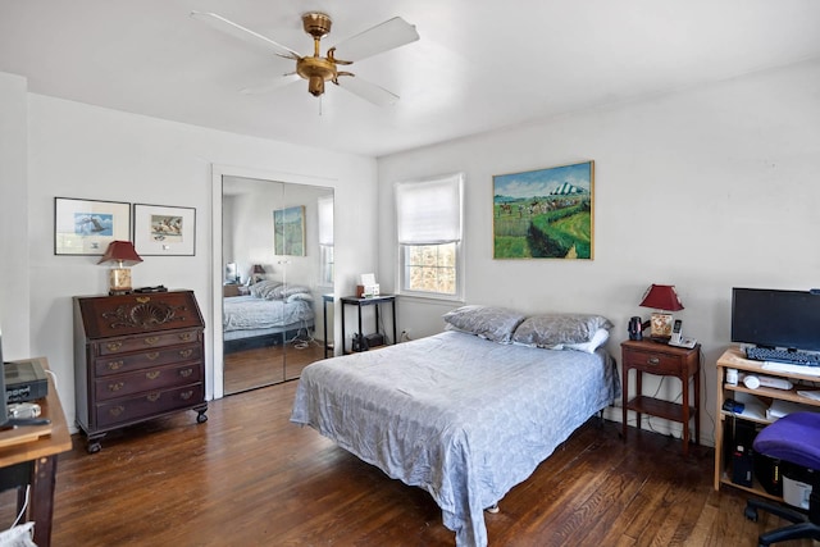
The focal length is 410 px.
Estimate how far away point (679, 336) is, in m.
2.867
